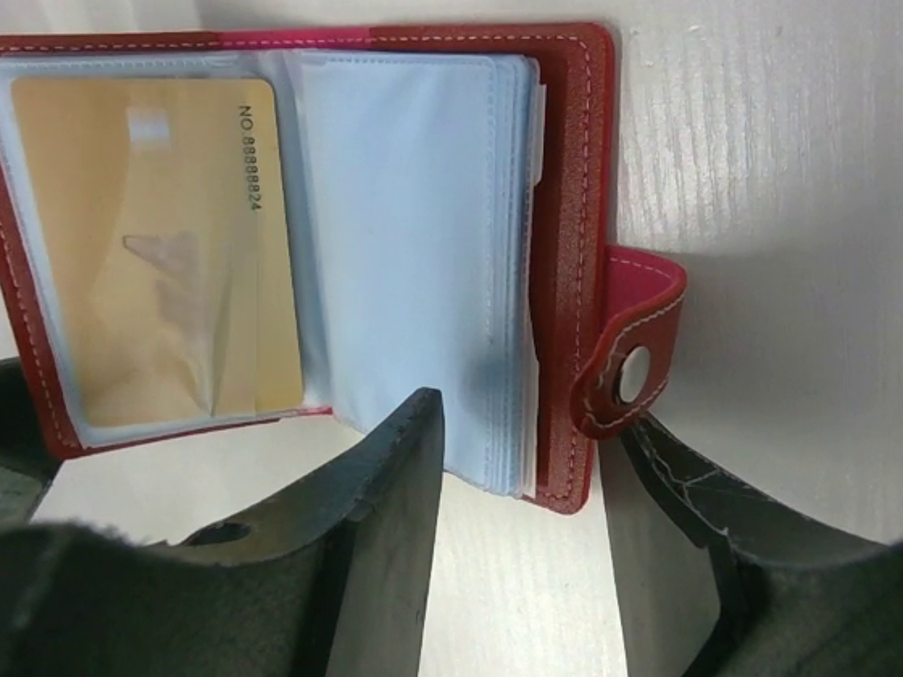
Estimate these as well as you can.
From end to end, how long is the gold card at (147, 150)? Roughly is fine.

79mm.

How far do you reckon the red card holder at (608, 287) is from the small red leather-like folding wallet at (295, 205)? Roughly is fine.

78mm.

